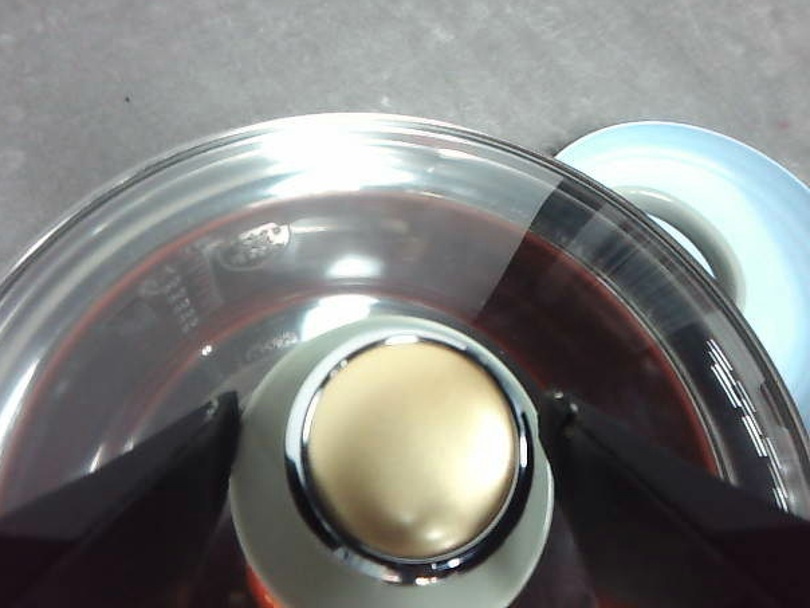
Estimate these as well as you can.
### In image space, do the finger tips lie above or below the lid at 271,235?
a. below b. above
a.

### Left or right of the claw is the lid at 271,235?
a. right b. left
b.

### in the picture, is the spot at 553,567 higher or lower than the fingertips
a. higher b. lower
b.

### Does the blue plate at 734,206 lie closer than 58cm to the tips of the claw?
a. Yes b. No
a.

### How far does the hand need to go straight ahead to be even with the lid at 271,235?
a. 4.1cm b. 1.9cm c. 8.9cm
c.

